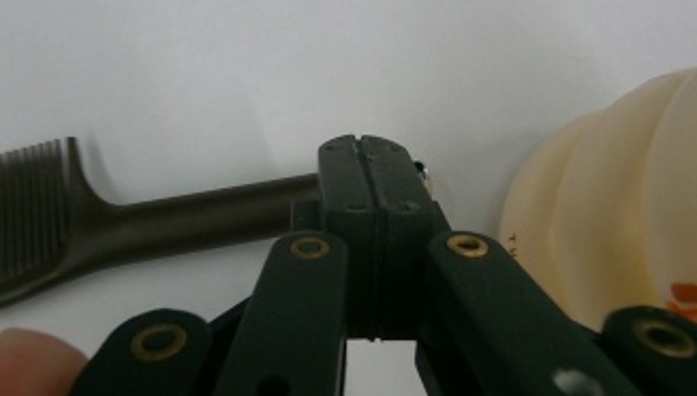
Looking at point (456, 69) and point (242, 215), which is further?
point (456, 69)

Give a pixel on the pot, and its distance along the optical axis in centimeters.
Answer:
(655, 219), 9.8 centimeters

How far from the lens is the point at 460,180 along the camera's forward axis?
0.578 ft

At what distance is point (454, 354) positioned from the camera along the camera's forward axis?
7.3 cm

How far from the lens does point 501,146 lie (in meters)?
0.181

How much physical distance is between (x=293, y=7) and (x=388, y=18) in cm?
3.7

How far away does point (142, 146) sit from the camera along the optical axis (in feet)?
0.517

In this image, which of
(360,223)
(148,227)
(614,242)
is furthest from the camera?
(148,227)

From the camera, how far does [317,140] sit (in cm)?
16.9

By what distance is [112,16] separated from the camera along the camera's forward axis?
0.163 metres

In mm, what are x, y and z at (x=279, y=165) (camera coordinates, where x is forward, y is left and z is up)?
(165, 25, 12)

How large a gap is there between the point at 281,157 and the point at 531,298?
0.116 m

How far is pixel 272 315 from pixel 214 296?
102 mm

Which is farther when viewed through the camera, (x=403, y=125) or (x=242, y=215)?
(x=403, y=125)

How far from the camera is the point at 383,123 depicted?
0.175 m

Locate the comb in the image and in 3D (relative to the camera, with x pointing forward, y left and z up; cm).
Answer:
(3, 223), at (14.1, 10.9, -0.8)

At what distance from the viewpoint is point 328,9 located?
17.8 centimetres

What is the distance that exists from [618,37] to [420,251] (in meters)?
0.172

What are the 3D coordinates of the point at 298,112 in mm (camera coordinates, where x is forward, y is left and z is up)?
(169, 19, 31)
